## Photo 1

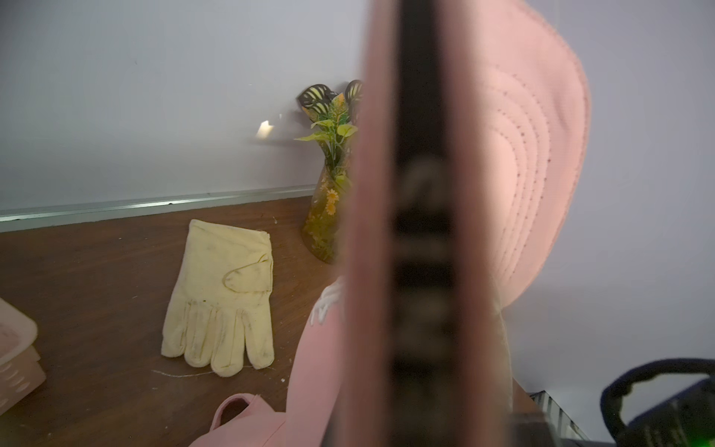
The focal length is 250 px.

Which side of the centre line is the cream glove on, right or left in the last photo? left
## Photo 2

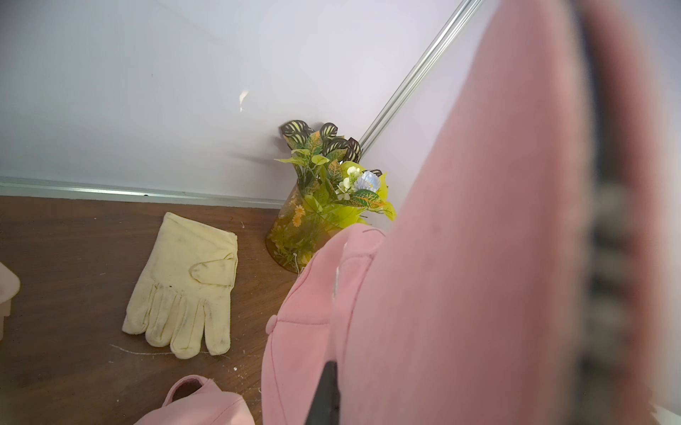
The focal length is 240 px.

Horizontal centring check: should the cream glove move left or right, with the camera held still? right
